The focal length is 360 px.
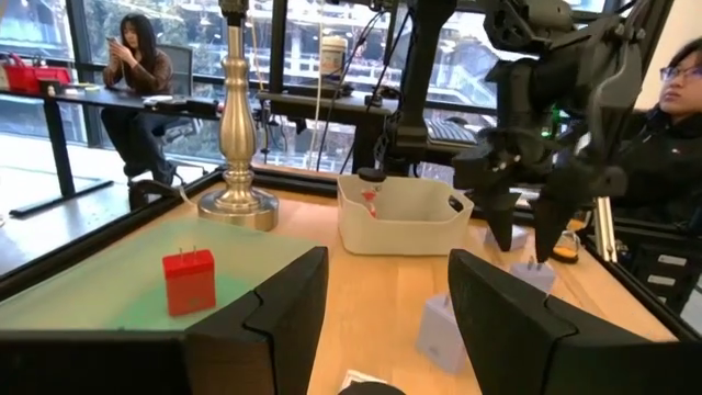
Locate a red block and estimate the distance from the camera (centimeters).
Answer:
(189, 279), 35.5 centimeters

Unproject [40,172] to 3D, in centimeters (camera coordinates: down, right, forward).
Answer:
(-23.3, -260.5, 291.2)

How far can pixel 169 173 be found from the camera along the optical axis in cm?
296.5

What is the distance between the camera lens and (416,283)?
0.464 m

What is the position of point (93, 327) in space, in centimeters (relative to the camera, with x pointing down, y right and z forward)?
(11.9, -24.5, 33.0)

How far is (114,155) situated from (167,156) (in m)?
0.595

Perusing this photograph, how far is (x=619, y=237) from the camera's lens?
2.207 ft

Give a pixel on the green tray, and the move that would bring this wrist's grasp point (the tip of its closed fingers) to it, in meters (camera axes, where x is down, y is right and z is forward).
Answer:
(99, 296), offset (0.073, -0.254, 0.227)

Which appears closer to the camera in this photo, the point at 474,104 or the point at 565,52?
the point at 565,52

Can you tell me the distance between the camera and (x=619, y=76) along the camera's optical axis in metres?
0.293

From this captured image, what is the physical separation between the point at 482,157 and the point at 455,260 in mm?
277

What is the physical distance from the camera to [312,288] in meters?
0.082

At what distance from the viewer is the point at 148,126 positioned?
2.632m

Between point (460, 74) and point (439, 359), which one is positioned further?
point (460, 74)

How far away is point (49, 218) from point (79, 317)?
2.573m

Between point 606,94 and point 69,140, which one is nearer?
point 606,94

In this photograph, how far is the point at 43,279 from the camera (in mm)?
384

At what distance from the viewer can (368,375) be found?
0.970 ft

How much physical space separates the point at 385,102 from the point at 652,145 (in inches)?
35.55
